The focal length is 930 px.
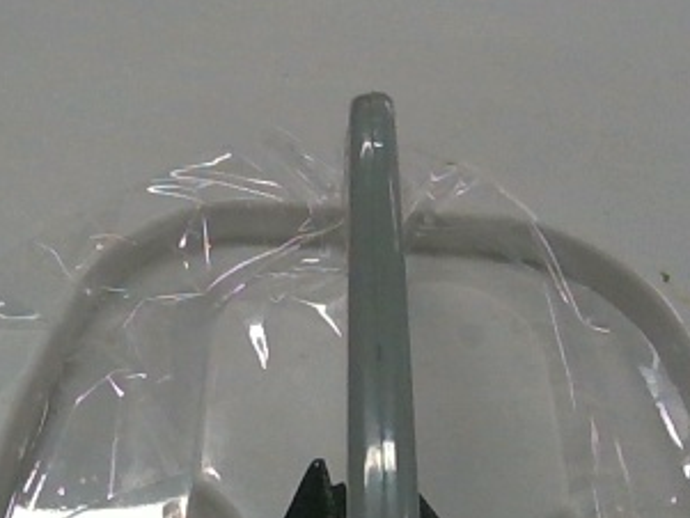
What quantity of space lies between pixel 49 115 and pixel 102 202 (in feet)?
0.088

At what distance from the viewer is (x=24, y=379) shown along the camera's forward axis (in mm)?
126

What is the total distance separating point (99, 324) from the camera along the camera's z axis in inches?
5.33

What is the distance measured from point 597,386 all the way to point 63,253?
0.083 meters

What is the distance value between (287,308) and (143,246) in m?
0.026

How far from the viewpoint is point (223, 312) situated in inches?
5.43

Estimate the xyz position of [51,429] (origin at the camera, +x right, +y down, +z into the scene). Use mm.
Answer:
(-40, 23, 123)

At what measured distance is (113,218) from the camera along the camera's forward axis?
0.492ft

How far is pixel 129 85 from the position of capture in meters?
0.175

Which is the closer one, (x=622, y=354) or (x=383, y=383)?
(x=383, y=383)

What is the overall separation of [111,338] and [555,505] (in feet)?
0.216

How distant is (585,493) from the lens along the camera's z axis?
12.2 centimetres

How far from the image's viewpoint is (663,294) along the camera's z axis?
148mm

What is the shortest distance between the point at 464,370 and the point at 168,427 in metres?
0.042

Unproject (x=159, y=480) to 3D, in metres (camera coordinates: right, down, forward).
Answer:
(-0.024, 0.029, 0.119)

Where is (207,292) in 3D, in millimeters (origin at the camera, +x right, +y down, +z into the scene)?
(-21, 5, 141)

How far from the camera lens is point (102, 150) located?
16.2 cm

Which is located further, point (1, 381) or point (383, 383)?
point (1, 381)

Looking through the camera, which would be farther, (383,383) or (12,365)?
(12,365)

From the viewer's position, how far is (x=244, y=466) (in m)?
0.121

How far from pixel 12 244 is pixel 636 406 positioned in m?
0.097
